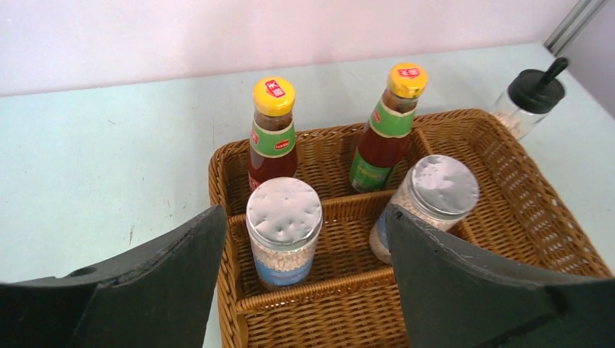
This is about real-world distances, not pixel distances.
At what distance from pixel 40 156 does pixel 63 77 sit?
132 millimetres

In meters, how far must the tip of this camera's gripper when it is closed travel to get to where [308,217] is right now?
0.084

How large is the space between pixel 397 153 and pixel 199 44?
1.155 ft

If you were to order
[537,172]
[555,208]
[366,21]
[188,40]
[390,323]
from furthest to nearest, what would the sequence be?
1. [366,21]
2. [188,40]
3. [537,172]
4. [555,208]
5. [390,323]

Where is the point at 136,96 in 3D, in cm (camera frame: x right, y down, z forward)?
(-27.3, -12.4, 49.1)

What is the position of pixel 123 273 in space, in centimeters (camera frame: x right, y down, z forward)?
(-4.2, 2.2, 7.0)

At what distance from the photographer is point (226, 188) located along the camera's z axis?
38.4 centimetres

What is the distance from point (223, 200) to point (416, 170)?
8.00 inches

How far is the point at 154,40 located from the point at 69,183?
233mm

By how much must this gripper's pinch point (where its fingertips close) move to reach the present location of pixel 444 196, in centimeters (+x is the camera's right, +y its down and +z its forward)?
(11.1, -0.1, 10.2)

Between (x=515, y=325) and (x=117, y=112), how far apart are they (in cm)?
54.5

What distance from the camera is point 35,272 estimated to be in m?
0.346

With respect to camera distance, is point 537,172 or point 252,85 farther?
point 252,85

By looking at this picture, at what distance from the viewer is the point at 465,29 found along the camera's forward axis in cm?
57.7

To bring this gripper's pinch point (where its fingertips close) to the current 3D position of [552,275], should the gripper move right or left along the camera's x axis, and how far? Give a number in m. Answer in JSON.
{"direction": "right", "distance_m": 0.053}

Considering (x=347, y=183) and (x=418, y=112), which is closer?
(x=347, y=183)

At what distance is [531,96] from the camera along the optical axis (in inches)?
15.79

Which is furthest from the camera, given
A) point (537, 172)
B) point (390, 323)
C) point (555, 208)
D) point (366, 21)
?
point (366, 21)

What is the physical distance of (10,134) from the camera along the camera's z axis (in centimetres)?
43.7

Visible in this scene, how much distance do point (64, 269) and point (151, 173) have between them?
14.5 cm

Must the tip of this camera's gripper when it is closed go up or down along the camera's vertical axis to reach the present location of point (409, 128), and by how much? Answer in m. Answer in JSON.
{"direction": "up", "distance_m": 0.063}

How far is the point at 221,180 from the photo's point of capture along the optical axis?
1.161ft

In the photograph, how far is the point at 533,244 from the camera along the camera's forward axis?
0.390 meters

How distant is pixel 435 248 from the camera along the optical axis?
0.300ft

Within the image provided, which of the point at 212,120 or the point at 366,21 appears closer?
the point at 212,120

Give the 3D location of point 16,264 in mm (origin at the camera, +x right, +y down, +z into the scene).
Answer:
(-330, 101, 349)

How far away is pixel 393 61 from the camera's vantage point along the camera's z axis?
579 mm
